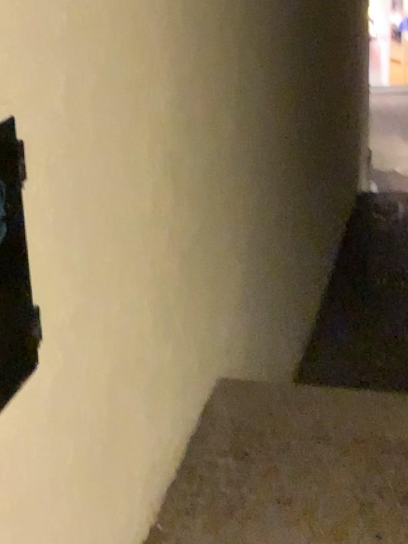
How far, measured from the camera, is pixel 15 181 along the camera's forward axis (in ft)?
6.48

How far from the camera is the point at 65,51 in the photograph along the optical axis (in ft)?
7.19

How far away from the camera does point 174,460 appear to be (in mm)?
3237

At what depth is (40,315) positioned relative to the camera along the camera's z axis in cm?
214

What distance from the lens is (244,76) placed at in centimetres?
427

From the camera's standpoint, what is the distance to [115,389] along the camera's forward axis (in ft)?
8.68

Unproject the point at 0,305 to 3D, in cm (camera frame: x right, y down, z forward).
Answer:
(-37, 6, 195)

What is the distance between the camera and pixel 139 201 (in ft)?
9.22

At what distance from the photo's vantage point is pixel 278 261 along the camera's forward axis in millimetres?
4886

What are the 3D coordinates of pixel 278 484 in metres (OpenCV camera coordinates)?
(0.22, 0.62, 3.12)

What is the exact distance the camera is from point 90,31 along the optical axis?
2.34m

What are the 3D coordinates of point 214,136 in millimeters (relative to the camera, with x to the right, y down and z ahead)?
(38, -487, 3791)
